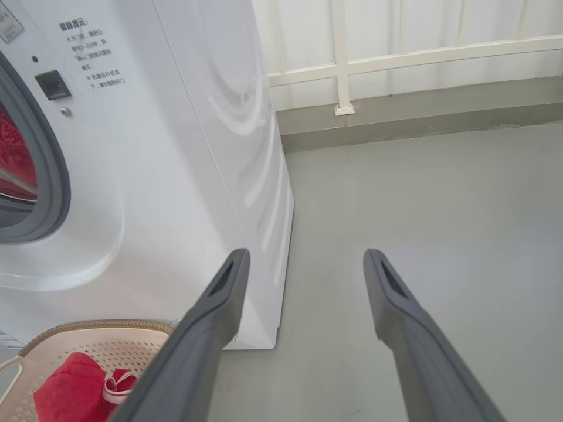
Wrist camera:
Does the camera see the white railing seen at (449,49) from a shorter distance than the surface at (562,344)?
No
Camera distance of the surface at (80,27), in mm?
Approx. 215 millimeters
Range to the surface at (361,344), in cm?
Approx. 49.4 centimeters
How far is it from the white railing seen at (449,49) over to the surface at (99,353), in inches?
Approx. 52.5 inches
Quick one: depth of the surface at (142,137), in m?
Approx. 0.261 meters
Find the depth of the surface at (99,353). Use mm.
Approx. 484 millimeters
